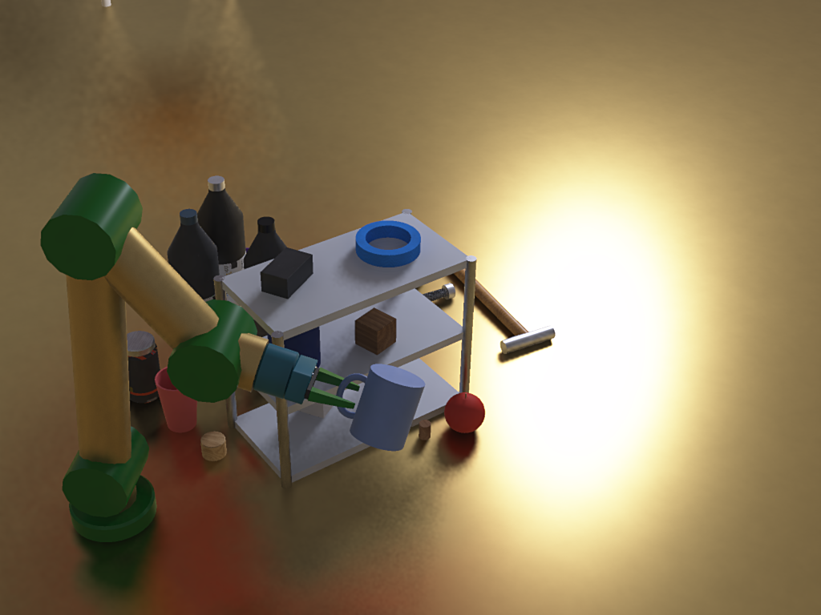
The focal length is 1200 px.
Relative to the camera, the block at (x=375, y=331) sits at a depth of 1.97 m.
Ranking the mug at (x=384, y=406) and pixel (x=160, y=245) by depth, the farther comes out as pixel (x=160, y=245).
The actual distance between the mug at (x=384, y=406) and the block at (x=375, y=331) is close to 0.32 m.
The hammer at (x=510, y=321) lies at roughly 2.32 m from the camera.
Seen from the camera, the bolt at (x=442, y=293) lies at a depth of 2.40 m.
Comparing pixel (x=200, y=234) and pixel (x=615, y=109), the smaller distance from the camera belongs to pixel (x=200, y=234).
